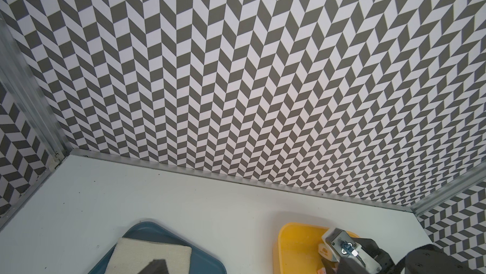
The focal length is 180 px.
Hey, is the dark-blue tray at x=207, y=271 off to the left of your fingertips?
Answer: Yes
Taking the beige cloth at x=134, y=253 as the fixed target, in which direction, right or left, must the dark-blue tray at x=207, y=271 travel within the frame?
Answer: Left
